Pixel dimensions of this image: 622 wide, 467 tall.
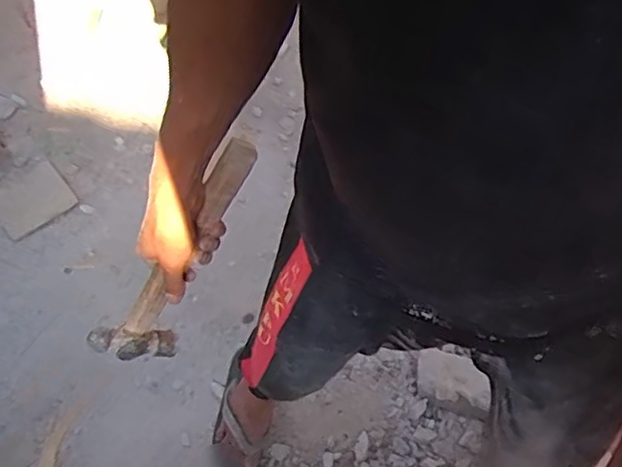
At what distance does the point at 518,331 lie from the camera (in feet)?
1.459

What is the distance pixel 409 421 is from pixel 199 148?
2.739ft

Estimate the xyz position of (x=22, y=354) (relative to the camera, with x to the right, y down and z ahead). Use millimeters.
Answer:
(-621, 261, 1270)

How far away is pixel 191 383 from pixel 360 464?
0.382 metres

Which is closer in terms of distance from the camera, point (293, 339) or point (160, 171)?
point (160, 171)

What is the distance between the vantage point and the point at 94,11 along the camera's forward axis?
1620 mm

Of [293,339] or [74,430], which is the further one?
[74,430]

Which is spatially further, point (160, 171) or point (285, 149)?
point (285, 149)

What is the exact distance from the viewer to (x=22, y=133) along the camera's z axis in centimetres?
149.5

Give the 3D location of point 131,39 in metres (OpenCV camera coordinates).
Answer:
(-0.471, -0.505, 1.602)

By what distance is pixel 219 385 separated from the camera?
4.000 ft

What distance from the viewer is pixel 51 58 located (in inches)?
61.03

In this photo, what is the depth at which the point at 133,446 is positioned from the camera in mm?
1170

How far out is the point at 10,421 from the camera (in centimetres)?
119.9

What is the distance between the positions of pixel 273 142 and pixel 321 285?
96.7cm

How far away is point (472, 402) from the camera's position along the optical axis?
113.9cm

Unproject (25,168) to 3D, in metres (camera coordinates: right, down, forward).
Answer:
(-0.688, -0.153, 1.447)

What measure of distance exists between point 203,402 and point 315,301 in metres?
0.719

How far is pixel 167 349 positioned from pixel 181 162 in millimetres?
270

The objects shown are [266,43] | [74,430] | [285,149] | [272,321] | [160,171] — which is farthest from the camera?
[285,149]

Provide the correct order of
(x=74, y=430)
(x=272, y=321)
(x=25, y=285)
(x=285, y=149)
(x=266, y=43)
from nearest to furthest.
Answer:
(x=266, y=43) → (x=272, y=321) → (x=74, y=430) → (x=25, y=285) → (x=285, y=149)

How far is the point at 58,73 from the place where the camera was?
5.063 feet

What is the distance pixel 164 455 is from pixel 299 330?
675 millimetres
